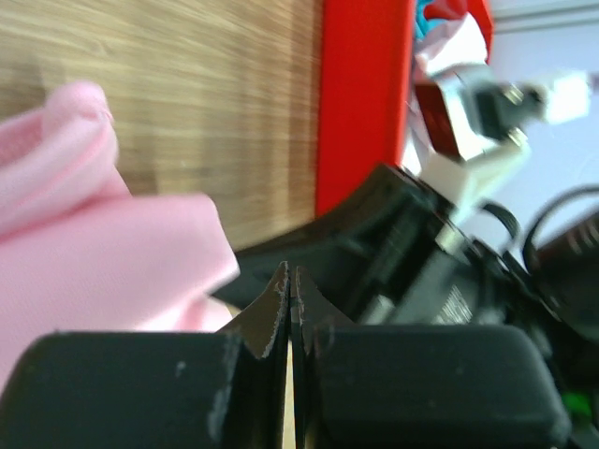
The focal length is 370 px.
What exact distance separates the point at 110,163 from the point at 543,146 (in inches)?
26.09

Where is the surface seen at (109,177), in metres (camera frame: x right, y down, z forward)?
(-0.072, -0.019, 0.138)

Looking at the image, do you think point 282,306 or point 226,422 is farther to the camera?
point 282,306

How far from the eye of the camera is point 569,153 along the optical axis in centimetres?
57.5

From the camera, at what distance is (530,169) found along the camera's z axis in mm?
607

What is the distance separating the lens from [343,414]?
0.098 feet

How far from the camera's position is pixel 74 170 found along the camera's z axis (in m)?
0.12

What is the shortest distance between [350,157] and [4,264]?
240 mm

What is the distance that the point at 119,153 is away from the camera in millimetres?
170

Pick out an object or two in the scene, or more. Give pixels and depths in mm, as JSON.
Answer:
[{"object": "pink cloth", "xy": [94, 271], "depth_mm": 129}]

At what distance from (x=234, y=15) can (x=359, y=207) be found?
0.14 metres

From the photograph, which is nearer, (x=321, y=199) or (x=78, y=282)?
(x=78, y=282)

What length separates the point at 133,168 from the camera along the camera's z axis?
0.584 feet

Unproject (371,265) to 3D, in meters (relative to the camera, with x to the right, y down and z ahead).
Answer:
(0.034, 0.018, 0.175)

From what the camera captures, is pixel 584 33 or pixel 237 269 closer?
pixel 237 269

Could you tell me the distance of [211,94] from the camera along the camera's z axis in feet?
0.70

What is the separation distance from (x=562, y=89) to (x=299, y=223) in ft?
0.68

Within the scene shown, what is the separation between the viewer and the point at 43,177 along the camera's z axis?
0.385 feet
